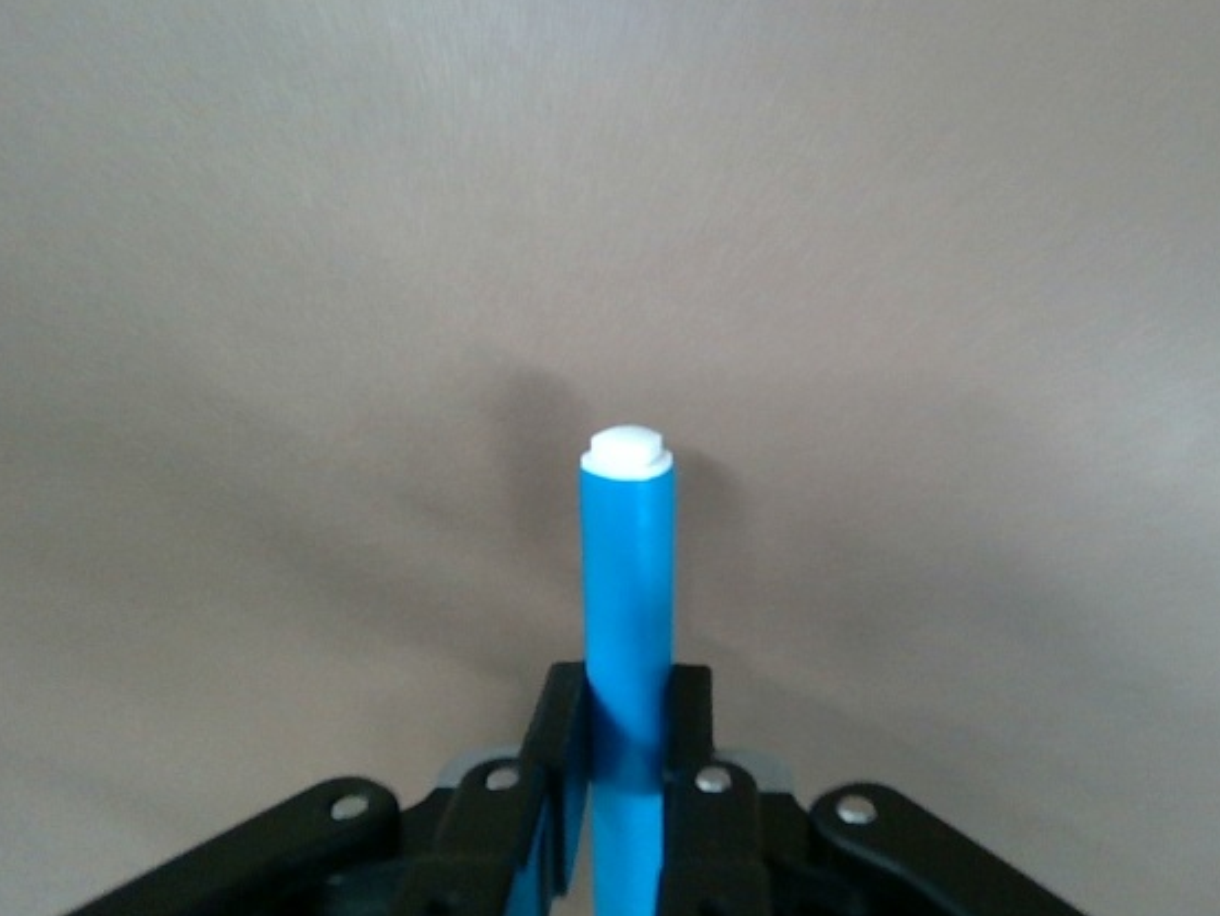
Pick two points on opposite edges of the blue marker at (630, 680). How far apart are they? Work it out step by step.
Physical size ≈ 1.2 cm
Endpoints: (590, 680), (665, 680)
Size in the image = 665 − 590 = 75 px
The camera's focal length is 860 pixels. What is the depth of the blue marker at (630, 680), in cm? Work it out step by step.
Distance from the camera = focal length × physical size / size in the image = 860 × 1.2 / 75 = 13.8 cm
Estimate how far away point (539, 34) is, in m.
0.16
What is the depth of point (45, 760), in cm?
18.8
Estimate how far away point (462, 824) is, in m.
0.11
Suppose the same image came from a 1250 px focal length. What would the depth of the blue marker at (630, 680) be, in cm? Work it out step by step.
Distance from the camera = focal length × physical size / size in the image = 1250 × 1.2 / 75 = 20.0 cm
